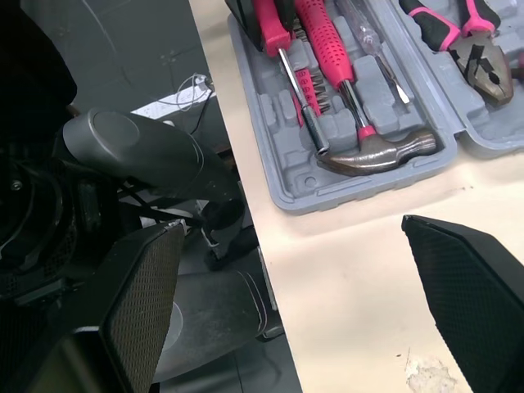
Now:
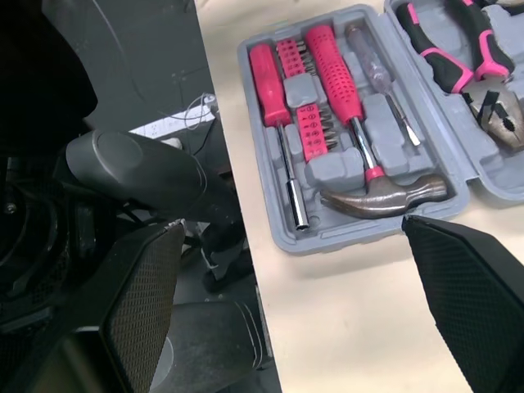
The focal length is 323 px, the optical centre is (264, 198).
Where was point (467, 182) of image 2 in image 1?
[455, 135]
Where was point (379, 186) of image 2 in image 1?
[371, 144]
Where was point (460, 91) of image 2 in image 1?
[447, 48]
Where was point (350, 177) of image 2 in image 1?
[343, 137]
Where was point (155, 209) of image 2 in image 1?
[155, 187]
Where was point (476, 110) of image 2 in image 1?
[463, 66]
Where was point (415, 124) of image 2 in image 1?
[404, 83]
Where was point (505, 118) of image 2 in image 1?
[491, 72]
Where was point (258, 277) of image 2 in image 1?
[259, 239]
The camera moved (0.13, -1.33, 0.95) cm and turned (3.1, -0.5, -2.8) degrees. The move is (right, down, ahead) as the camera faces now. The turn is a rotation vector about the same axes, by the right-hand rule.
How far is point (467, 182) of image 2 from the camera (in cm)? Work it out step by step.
Match in image 1: (455, 135)
Lens distortion: small
Corrected for the turn = (455, 135) rotated by (-3.1, 0.5, 2.8) degrees = (460, 162)
Shift in y = 162 - 182 = -20 px
Pixels from centre = 162 - 198 = -36 px
Depth = (focal length * move down - pixels from centre * move ahead) / shift = (323 * (-1.33) - (-36) * 0.95) / (-20) = (-429.59 - (-34.2)) / (-20) = -395.39 / (-20) = 19.8 cm
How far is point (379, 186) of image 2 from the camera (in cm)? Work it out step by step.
Match in image 1: (371, 144)
Lens distortion: small
Corrected for the turn = (371, 144) rotated by (-3.1, 0.5, 2.8) degrees = (375, 167)
Shift in y = 167 - 186 = -19 px
Pixels from centre = 167 - 198 = -31 px
Depth = (focal length * move down - pixels from centre * move ahead) / shift = (323 * (-1.33) - (-31) * 0.95) / (-19) = (-429.59 - (-29.45)) / (-19) = -400.14 / (-19) = 21.1 cm
